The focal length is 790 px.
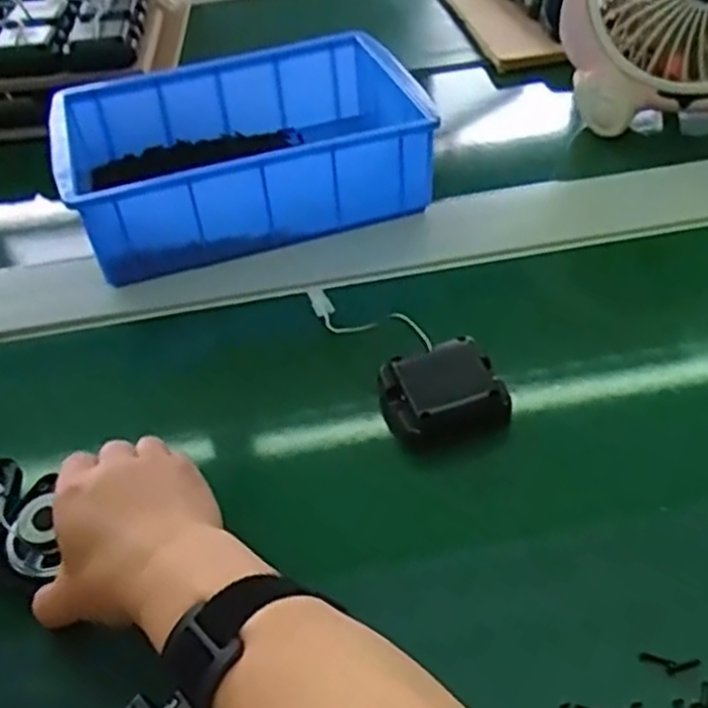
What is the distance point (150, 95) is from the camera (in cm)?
72.0

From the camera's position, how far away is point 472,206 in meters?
0.68

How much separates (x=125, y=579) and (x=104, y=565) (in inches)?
0.63

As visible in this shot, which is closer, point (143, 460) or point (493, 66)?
point (143, 460)

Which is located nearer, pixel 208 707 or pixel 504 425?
pixel 208 707

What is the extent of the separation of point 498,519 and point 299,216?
0.962 feet

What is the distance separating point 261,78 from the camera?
747mm

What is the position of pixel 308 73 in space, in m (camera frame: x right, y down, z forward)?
(-0.043, -0.268, 0.756)

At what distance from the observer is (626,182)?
2.336 ft

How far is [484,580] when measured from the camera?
1.412 feet

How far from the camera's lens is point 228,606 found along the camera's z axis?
0.33 m

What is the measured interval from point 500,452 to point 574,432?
0.05 meters

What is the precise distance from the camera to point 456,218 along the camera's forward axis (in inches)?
26.73

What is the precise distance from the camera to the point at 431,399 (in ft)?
1.63

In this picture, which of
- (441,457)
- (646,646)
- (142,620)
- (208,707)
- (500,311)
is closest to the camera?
(208,707)

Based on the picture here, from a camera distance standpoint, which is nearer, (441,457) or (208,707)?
(208,707)

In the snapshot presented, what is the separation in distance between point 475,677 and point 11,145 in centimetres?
75.2

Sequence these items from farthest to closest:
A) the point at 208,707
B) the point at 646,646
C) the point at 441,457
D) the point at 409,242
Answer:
the point at 409,242 → the point at 441,457 → the point at 646,646 → the point at 208,707

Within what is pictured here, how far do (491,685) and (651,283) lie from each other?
1.900ft

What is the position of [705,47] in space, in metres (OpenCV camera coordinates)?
(0.305, -0.266, 0.685)

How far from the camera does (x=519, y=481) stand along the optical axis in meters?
0.48

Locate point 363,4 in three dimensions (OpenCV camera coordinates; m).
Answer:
(0.013, -0.511, 1.156)

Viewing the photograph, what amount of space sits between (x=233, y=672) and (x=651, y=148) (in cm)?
63.1
